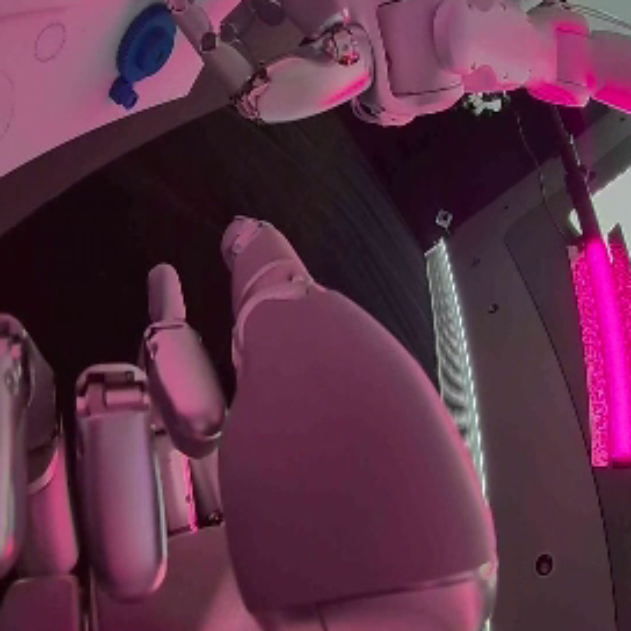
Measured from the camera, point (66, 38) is 12.1 cm away.
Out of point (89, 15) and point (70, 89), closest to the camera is point (89, 15).
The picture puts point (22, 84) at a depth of 11.0 cm.
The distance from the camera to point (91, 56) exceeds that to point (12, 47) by 6.1 cm.
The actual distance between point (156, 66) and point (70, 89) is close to 7.4 cm.
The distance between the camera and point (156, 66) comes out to 20.2 cm.
